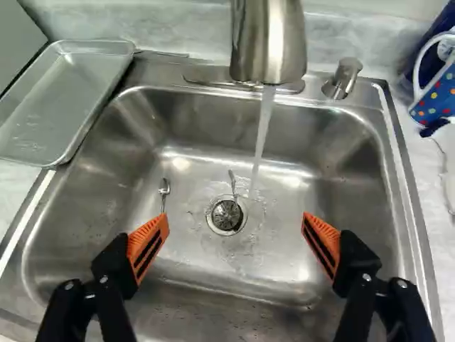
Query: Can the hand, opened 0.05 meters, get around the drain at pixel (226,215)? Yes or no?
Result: no
